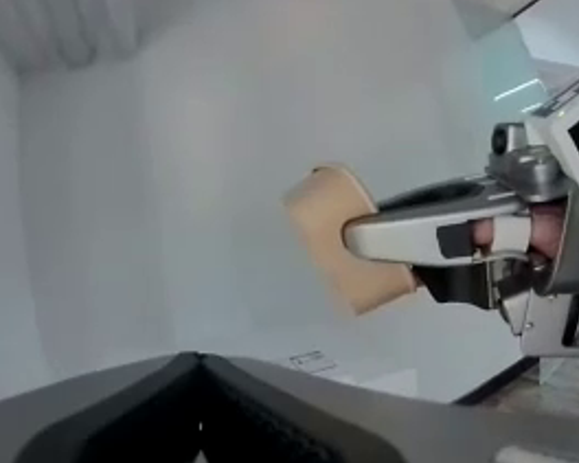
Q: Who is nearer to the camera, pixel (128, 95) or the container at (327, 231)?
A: The container at (327, 231)
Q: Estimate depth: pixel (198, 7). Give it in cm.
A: 119.6 centimetres
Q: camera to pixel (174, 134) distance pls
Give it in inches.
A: 45.5 inches
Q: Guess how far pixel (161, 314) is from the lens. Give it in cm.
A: 113.1 centimetres
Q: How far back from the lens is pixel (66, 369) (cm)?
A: 101.3 centimetres
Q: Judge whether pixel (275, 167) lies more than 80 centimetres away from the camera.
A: Yes
